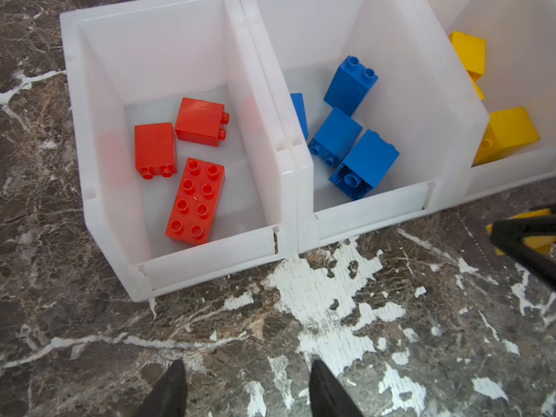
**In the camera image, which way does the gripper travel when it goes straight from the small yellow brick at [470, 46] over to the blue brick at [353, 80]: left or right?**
left

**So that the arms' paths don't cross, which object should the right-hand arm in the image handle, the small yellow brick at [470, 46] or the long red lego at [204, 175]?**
the small yellow brick

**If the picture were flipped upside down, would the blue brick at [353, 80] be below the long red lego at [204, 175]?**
yes

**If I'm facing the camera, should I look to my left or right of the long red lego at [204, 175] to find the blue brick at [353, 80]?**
left

